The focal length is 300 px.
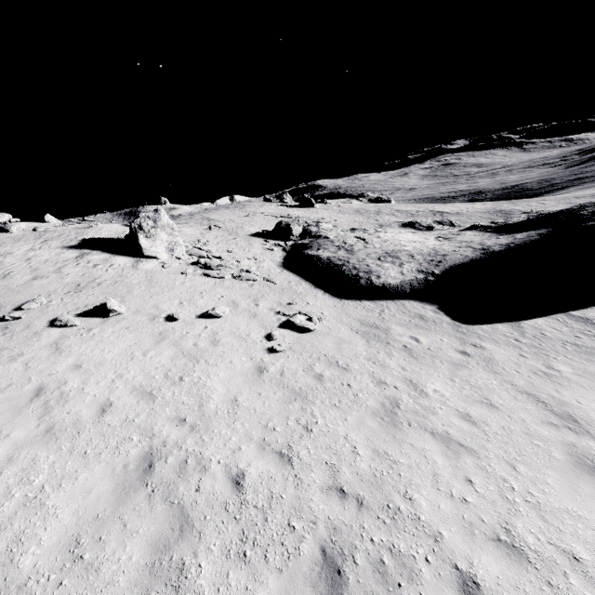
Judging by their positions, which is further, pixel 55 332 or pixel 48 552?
pixel 55 332

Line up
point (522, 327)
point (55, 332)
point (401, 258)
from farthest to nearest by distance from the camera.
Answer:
1. point (401, 258)
2. point (522, 327)
3. point (55, 332)

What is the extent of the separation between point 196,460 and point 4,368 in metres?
7.12

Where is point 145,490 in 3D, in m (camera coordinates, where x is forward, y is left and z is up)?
(5.79, 2.96, -3.75)

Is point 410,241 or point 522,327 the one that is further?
point 410,241

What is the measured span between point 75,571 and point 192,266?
16363 mm

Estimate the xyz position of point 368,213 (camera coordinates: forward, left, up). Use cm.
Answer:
(5319, -1272, 1504)

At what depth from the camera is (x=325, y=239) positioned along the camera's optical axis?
25.7m

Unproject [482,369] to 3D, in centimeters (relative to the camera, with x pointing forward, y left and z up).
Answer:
(1016, -634, -246)

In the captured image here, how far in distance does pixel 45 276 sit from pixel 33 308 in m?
3.77

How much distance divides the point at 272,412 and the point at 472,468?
4701mm

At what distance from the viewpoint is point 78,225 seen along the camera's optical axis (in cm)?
2514

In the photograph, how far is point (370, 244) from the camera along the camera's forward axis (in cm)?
2333

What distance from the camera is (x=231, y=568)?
181 inches

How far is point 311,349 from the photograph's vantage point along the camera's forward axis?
11.4 m

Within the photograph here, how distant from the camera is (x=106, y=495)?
568 cm

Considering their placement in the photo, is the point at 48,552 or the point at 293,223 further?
the point at 293,223

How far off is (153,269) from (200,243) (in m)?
6.75

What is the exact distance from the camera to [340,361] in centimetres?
1057

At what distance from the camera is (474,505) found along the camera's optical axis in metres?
5.50

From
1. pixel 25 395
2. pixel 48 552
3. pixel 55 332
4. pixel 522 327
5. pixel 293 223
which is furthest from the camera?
pixel 293 223

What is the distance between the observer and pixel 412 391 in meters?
8.92

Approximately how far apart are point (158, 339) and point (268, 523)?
780 cm
